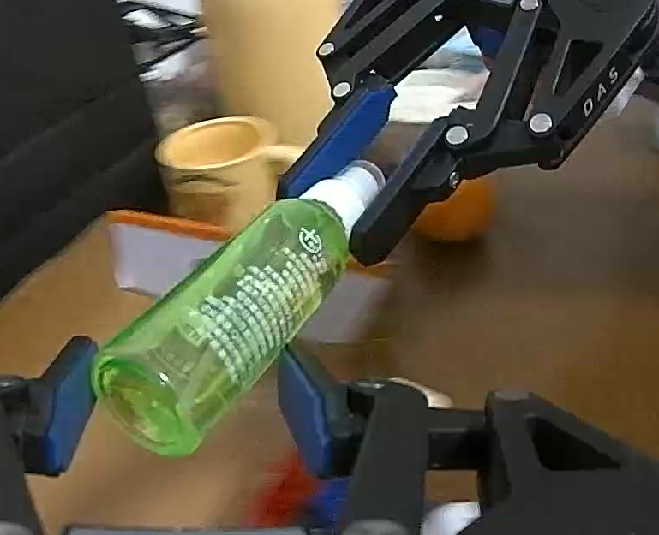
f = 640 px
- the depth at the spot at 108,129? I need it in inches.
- ~20.3 in
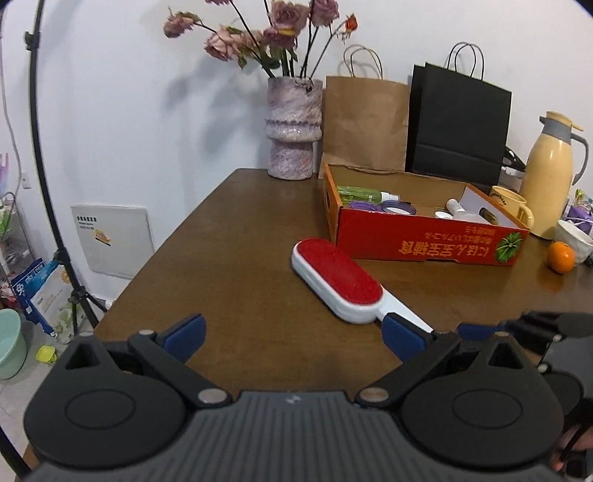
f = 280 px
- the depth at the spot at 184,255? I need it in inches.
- ~13.5 in
